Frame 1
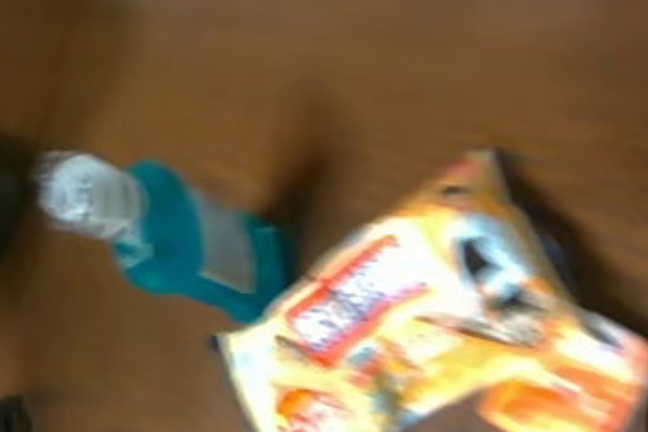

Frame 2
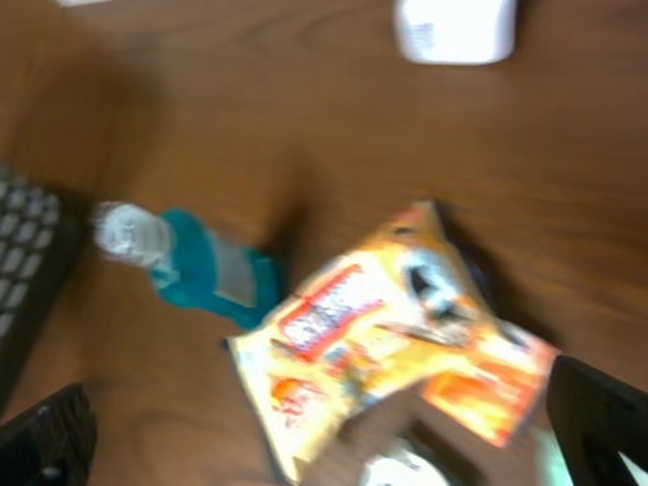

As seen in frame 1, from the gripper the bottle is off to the left.
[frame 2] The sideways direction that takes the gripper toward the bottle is left.
